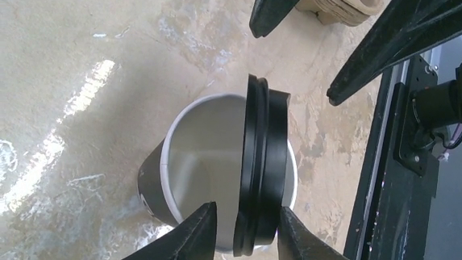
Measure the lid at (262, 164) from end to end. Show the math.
Real size ≈ 7.1 cm
Opposite edges: (255, 244), (270, 90)
Apparent size = √((270 - 255)² + (244 - 90)²) = 155 px
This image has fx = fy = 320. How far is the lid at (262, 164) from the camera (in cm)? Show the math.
Depth = focal length × real size / apparent size = 320 × 7.1 / 155 = 14.7 cm
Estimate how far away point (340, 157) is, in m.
0.393
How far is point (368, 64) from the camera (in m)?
0.116
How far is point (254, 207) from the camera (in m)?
0.131
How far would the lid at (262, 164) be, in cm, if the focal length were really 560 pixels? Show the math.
Depth = focal length × real size / apparent size = 560 × 7.1 / 155 = 25.7 cm
